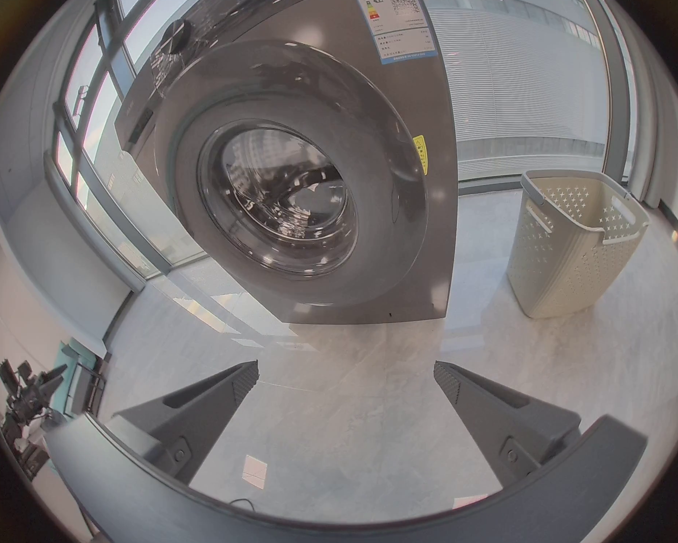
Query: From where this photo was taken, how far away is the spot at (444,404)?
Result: 376 mm
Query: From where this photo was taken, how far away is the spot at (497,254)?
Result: 588 mm
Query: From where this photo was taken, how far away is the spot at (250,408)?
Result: 540 mm
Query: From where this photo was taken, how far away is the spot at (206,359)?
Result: 760 mm
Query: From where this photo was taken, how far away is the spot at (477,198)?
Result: 836 mm
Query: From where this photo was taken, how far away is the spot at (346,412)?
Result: 452 mm
